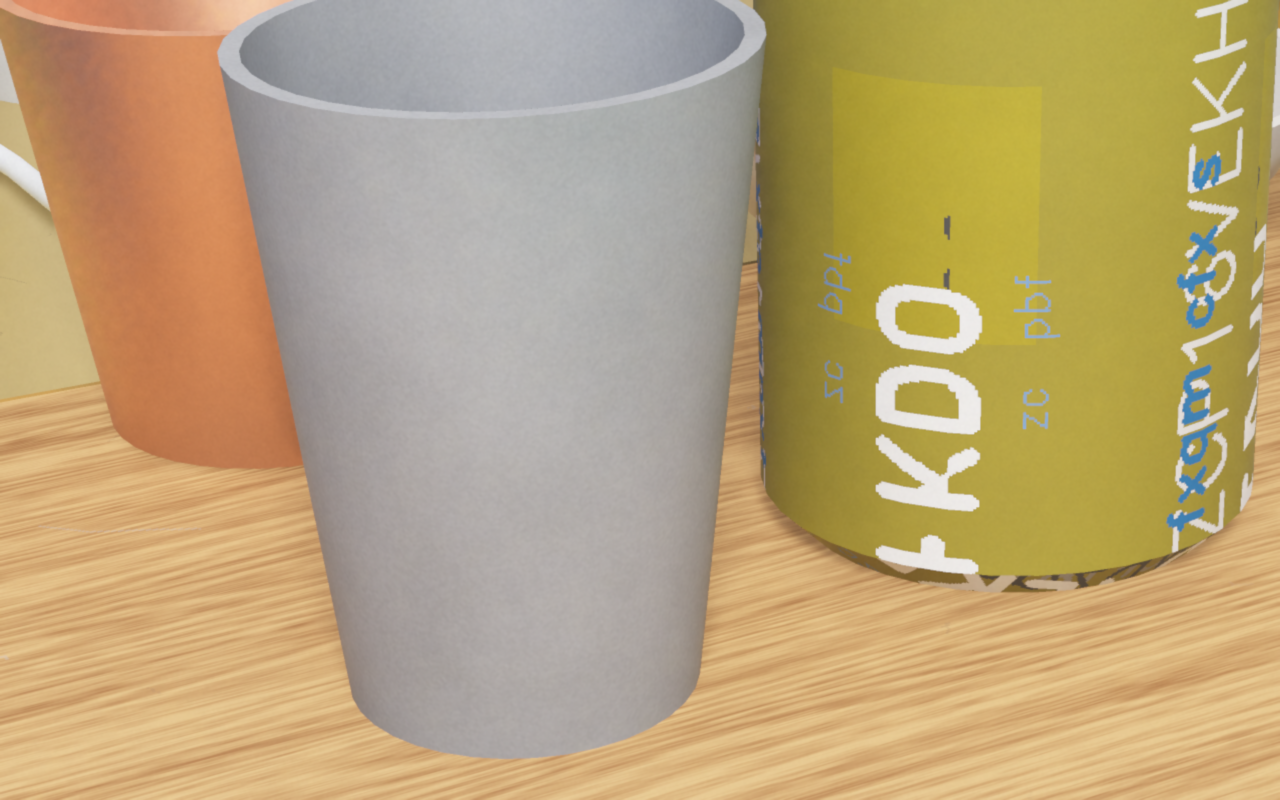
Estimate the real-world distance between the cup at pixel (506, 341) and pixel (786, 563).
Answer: Around 10.6 centimetres
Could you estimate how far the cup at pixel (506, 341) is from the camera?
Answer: Around 39.9 centimetres
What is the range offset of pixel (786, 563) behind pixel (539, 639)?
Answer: Around 6.7 centimetres
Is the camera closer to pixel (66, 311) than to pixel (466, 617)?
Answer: No
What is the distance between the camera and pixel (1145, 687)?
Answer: Around 44.7 centimetres
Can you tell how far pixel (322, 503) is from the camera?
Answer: Around 43.0 centimetres
